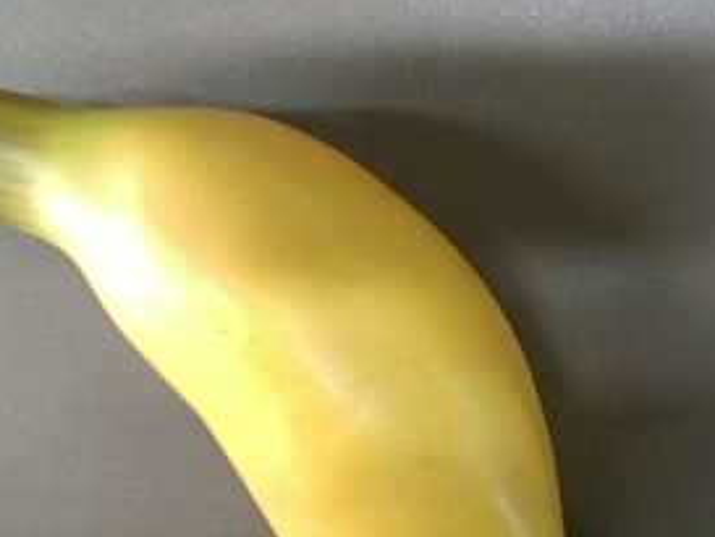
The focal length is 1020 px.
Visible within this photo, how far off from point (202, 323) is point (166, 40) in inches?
2.03

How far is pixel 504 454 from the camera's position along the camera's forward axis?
0.396ft

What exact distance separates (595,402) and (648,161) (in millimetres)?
37

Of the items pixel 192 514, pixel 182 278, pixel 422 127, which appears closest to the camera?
pixel 182 278

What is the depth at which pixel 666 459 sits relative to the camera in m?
0.146

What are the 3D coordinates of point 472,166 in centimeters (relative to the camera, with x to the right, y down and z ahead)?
(1.7, -1.5, 14.5)

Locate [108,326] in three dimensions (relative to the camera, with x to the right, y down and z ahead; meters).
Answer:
(-0.038, 0.009, 0.166)

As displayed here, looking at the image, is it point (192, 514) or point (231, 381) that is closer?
point (231, 381)

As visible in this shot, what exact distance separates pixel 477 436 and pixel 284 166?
40 millimetres

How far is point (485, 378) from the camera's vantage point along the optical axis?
0.399 ft

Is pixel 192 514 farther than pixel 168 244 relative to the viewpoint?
Yes

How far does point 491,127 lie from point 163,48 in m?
0.049

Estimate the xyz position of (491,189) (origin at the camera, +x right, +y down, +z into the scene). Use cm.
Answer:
(1.9, -1.1, 14.5)

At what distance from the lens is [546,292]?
5.74 inches

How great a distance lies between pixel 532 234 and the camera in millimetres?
144

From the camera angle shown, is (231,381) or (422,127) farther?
(422,127)

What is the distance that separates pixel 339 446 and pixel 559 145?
0.053 metres

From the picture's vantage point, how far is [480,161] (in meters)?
0.144

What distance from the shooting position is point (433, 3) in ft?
0.463

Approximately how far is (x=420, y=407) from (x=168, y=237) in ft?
0.115

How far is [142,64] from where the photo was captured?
0.155 meters

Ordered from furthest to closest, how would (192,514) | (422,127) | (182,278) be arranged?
1. (192,514)
2. (422,127)
3. (182,278)

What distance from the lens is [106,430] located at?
0.558 feet
